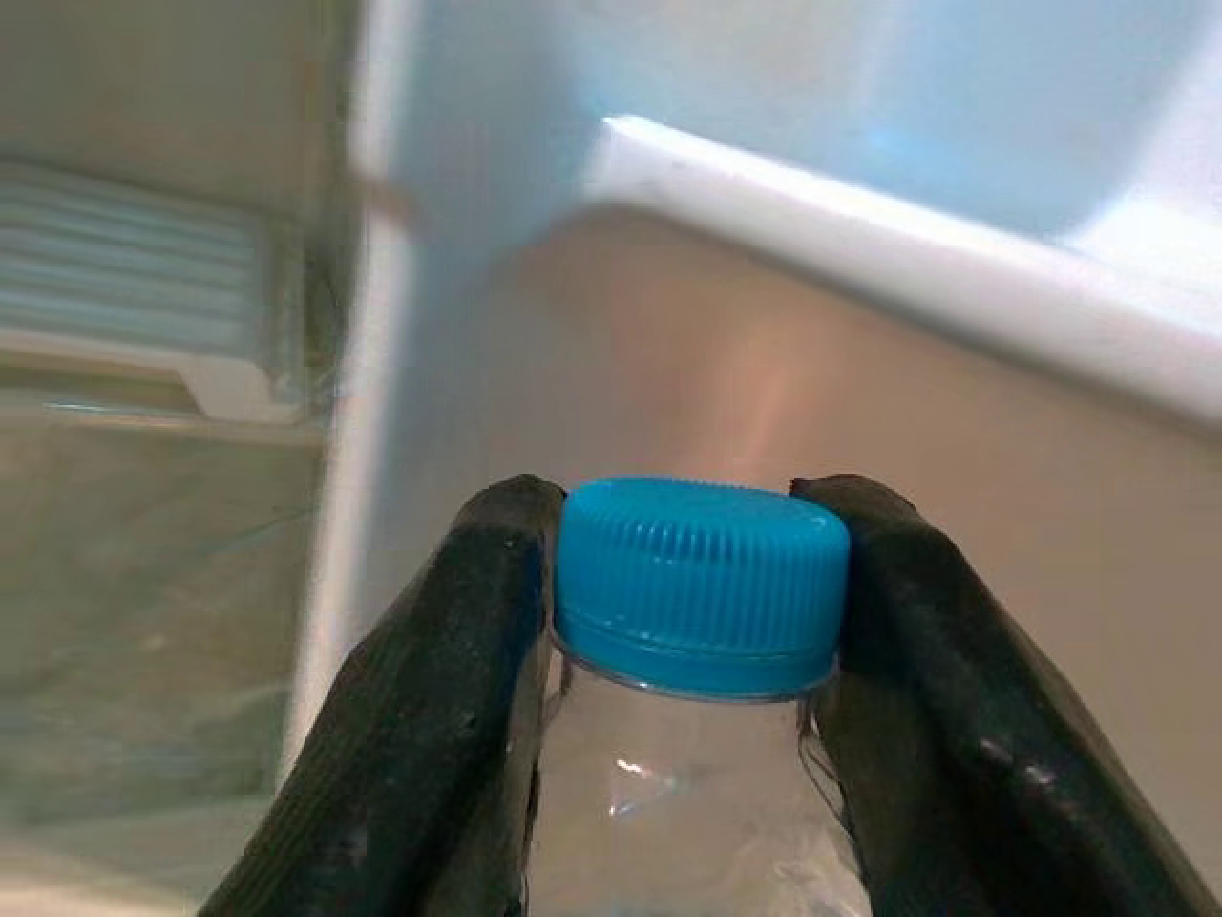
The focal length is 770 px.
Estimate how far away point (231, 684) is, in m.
0.36
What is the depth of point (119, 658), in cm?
33.6
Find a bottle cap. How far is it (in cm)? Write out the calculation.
Position in the image: (701, 583)
Endpoints: (556, 572), (842, 608)
Apparent size = √((842 - 556)² + (608 - 572)²) = 288 px
Physical size ≈ 2.9 cm
Distance = focal length × physical size / apparent size = 770 × 2.9 / 288 = 7.8 cm
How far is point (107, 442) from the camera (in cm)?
28.6
